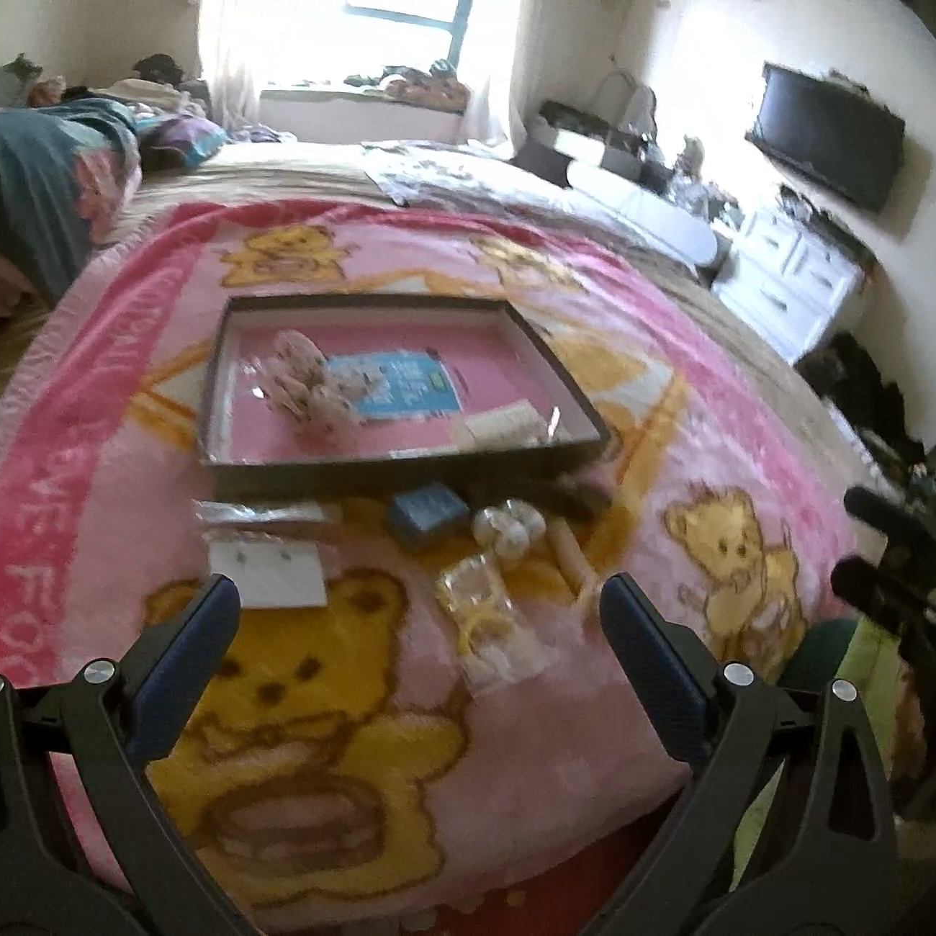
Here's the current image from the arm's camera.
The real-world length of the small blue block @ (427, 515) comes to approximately 5 cm.
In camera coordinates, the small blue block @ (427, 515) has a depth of 26 cm.
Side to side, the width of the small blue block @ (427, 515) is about 3 cm.
